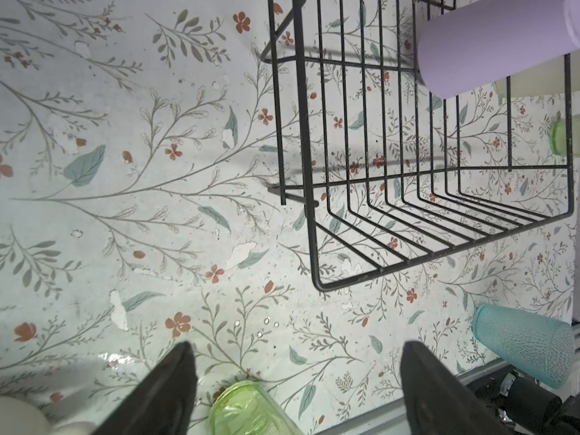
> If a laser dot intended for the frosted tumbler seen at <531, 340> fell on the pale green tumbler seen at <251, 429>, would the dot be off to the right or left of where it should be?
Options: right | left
left
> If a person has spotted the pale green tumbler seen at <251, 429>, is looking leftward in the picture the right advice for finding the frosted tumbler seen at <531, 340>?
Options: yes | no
no
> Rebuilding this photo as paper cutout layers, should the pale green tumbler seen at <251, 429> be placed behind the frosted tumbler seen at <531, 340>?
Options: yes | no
no
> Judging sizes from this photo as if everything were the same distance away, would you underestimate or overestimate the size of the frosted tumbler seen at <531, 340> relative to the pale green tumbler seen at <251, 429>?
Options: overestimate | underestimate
underestimate
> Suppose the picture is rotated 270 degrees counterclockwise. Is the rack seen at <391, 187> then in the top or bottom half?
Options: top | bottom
bottom
